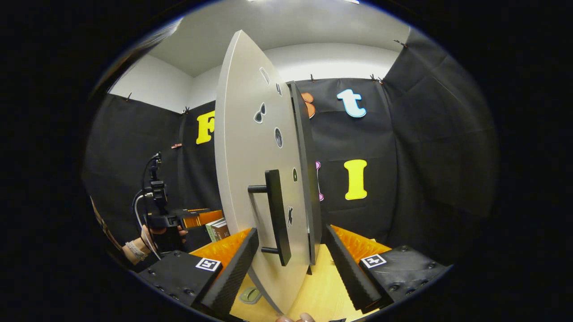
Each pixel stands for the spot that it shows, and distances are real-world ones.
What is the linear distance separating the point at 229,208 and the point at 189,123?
140.5cm

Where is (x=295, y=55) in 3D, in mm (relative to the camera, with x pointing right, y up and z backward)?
(80, 1281, -1075)

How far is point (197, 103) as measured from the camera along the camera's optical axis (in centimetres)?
133.0

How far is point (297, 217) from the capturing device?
1.141ft

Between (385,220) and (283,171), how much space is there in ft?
3.522

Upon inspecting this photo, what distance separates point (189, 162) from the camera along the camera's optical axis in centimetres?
106.1

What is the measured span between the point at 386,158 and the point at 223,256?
3.569ft

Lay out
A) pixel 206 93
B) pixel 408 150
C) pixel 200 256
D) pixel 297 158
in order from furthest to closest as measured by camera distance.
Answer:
pixel 206 93 > pixel 408 150 > pixel 297 158 > pixel 200 256

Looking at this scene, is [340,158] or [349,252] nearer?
[349,252]

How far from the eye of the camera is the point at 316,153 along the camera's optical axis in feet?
3.053

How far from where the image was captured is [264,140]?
0.732 ft

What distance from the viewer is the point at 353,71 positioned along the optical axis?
36.57 inches

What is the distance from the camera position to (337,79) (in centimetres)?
93.1

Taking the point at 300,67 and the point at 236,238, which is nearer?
the point at 236,238

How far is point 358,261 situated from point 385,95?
1281 millimetres

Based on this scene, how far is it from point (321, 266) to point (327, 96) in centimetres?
123.3

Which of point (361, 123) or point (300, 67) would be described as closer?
point (361, 123)

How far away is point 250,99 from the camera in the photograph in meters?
0.191

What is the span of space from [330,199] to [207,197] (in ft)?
3.133

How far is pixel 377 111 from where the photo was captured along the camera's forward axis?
0.862 meters

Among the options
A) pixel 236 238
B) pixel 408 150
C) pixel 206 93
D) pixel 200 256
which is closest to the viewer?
pixel 200 256

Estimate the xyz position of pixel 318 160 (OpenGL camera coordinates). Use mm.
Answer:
(207, 32, -928)

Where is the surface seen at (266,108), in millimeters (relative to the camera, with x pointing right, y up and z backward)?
(-39, 116, -245)
